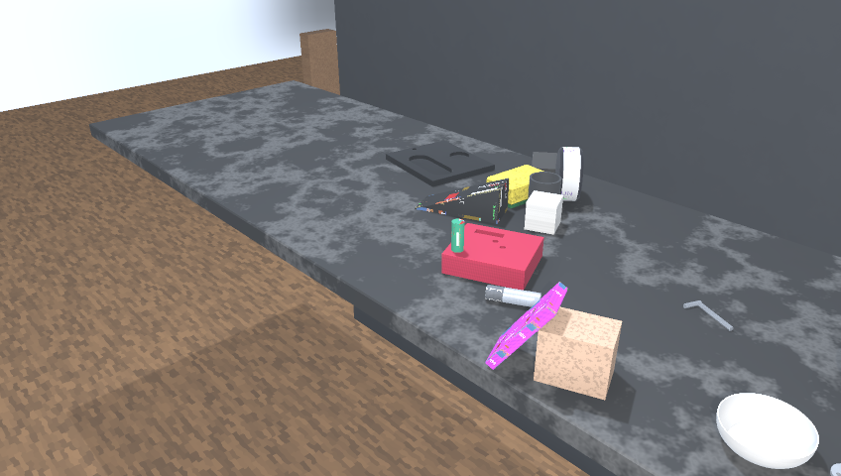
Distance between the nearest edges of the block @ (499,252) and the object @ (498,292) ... 21 millimetres
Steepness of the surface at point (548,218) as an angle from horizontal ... 90°
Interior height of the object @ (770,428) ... 23 millimetres
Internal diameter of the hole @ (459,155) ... 38 millimetres
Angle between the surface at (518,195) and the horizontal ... 90°
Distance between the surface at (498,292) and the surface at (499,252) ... 74 millimetres
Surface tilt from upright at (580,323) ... 90°
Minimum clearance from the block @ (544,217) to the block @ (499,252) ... 68 millimetres
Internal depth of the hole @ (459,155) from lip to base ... 6 millimetres
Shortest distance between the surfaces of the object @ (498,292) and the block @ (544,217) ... 184 millimetres
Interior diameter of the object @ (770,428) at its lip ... 79 millimetres
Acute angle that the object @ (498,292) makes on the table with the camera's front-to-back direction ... 72°
